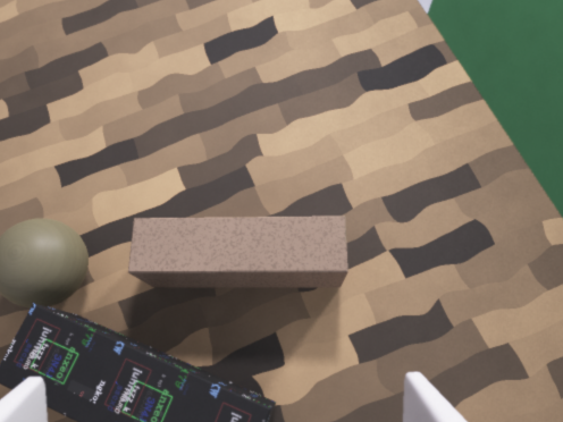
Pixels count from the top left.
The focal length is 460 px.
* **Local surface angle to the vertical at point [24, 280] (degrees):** 53 deg
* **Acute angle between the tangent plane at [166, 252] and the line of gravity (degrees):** 90 deg
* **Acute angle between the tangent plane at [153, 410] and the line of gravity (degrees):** 90 deg
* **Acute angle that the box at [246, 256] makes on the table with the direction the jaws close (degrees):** 1 deg
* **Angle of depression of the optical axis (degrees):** 71 deg
